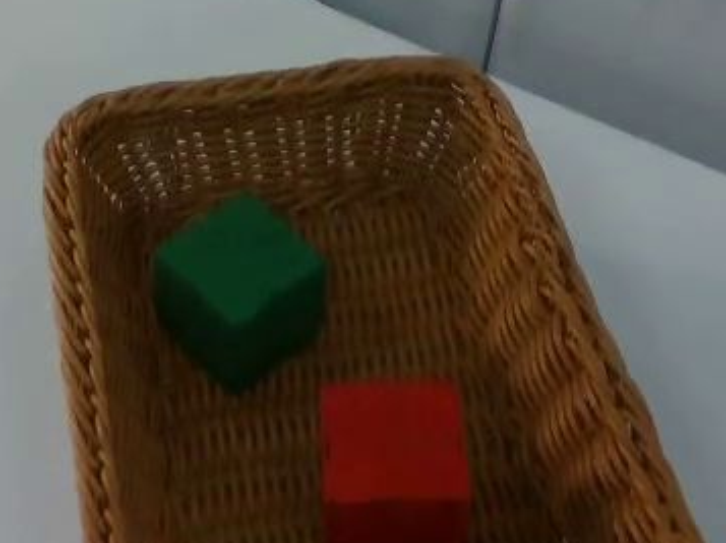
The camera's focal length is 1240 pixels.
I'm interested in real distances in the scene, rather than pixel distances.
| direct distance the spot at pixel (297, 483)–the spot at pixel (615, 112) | 0.280 m |
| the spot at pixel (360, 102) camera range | 0.538 m |
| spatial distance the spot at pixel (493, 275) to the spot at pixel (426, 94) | 0.086 m |
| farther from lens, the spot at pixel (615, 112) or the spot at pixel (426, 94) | The spot at pixel (615, 112) |
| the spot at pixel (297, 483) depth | 0.475 m |
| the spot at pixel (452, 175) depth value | 0.548 m |
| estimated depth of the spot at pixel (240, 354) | 0.469 m |
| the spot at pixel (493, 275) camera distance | 0.513 m |
